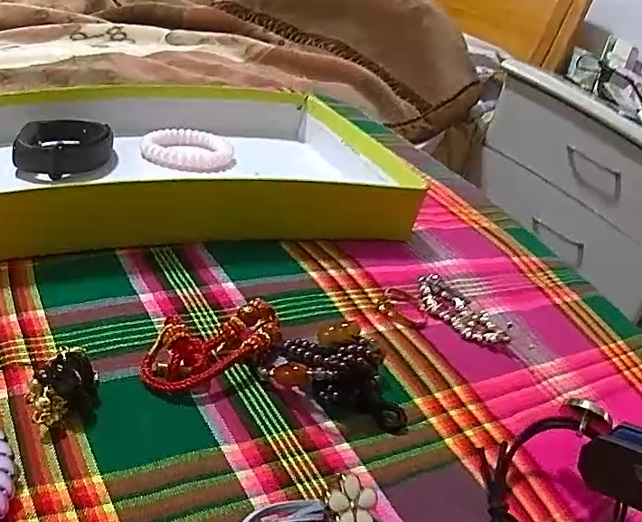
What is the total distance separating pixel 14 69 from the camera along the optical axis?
634 millimetres

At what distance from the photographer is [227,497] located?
0.464 ft

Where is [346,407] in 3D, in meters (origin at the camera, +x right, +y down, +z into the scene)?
(0.009, 0.050, 0.185)

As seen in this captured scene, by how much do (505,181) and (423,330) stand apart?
788 mm

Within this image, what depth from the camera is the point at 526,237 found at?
376 mm

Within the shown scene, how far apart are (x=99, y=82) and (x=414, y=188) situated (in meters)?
0.539

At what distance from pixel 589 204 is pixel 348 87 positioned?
0.427 meters

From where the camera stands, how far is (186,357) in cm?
17.3

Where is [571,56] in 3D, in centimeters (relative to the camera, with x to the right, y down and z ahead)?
(58.7, -51.5, 116.3)

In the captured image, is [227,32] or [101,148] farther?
[227,32]

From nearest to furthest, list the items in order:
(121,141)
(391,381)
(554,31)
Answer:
(391,381) → (121,141) → (554,31)

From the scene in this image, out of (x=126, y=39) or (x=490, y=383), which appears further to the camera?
(x=126, y=39)

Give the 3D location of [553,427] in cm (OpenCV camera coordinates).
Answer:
(8.9, 5.6, 18.9)

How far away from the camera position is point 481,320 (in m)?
0.259

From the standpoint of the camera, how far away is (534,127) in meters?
0.894

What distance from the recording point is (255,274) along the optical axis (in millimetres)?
238

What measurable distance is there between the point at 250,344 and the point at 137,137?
21.0cm

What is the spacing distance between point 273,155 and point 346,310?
0.165 metres

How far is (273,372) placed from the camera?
0.593 feet

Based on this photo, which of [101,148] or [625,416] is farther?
[101,148]

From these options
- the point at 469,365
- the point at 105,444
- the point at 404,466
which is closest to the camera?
the point at 105,444

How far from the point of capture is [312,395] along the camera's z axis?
0.608 ft

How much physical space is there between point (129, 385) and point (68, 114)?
0.755ft
